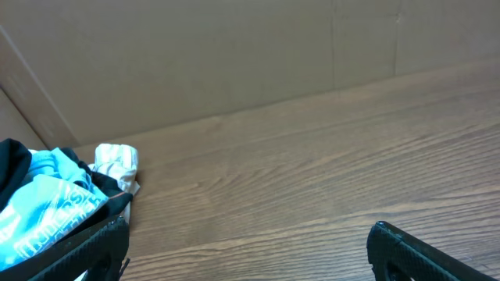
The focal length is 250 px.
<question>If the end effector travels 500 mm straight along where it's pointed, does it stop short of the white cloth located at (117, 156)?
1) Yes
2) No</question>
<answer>2</answer>
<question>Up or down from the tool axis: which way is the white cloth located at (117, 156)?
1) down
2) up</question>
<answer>1</answer>
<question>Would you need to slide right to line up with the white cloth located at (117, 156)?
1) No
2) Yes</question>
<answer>1</answer>
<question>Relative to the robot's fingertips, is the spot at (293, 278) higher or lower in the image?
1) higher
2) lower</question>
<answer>2</answer>
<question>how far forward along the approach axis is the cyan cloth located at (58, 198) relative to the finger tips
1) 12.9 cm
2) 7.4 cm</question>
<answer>1</answer>
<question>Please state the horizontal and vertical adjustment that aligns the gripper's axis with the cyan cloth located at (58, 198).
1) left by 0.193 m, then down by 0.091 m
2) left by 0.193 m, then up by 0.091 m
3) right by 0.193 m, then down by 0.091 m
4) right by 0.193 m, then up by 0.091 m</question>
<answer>1</answer>
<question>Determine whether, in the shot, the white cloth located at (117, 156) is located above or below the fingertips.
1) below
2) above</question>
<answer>2</answer>
